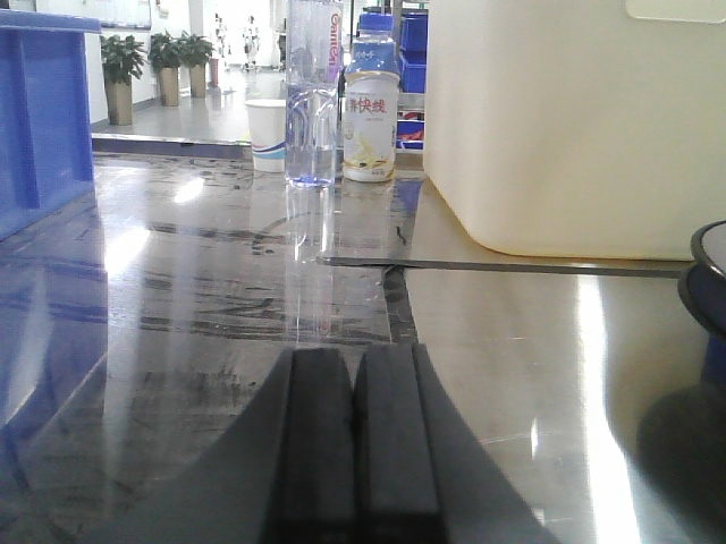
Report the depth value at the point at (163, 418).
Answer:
24.2 cm
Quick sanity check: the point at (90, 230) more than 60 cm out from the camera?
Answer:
no
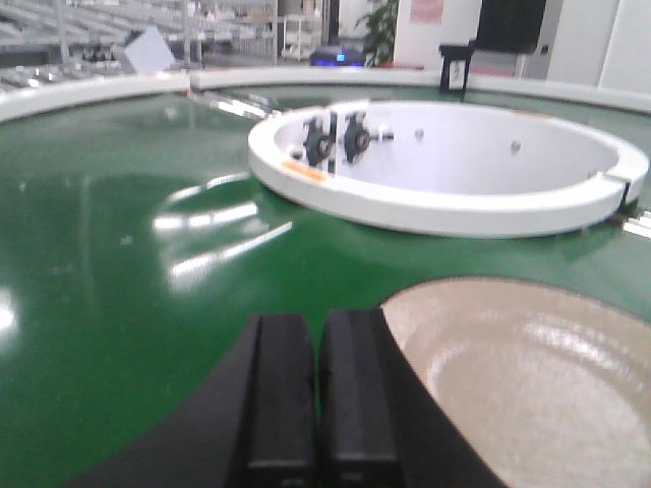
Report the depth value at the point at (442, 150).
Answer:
106.1 cm
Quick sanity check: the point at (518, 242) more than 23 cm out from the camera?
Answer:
yes
